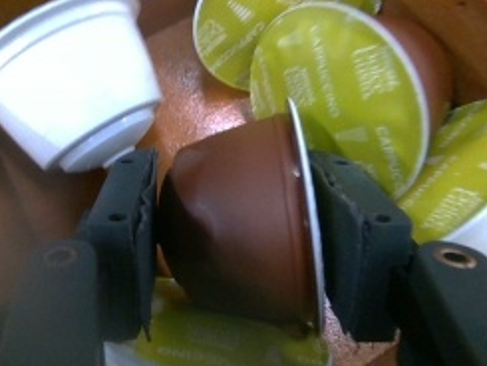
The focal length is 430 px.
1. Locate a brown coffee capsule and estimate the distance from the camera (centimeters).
(233, 219), 7.4 cm
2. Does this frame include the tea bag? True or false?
False
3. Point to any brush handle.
No brush handle visible
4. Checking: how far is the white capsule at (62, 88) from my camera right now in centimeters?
9.9 cm
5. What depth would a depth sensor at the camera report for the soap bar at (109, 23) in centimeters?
Not in view
